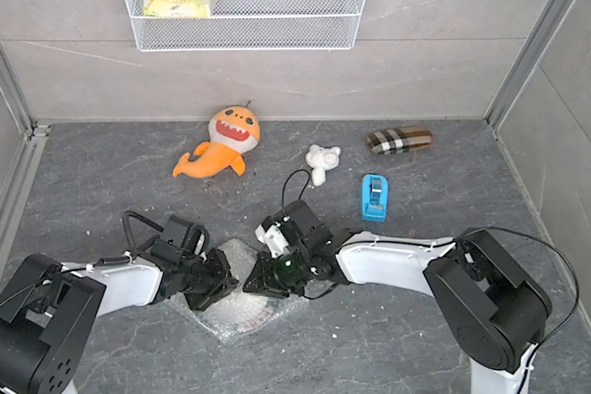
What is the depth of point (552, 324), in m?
0.901
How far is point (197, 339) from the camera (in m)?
0.884
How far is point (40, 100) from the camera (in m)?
1.219
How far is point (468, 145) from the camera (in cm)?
118.9
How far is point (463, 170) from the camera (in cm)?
113.3
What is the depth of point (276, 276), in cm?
84.1
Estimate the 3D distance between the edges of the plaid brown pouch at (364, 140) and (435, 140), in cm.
16.8
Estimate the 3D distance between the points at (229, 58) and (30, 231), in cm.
57.4
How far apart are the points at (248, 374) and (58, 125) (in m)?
0.761
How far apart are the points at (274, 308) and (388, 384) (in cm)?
22.8
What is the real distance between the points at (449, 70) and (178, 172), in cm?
67.6
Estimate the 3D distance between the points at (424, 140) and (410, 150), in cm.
4.1
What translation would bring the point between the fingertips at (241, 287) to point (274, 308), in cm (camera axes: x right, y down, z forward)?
6.1, 3.2, -2.5
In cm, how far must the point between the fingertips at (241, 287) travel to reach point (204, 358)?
14.2
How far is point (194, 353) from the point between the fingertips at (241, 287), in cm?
14.4
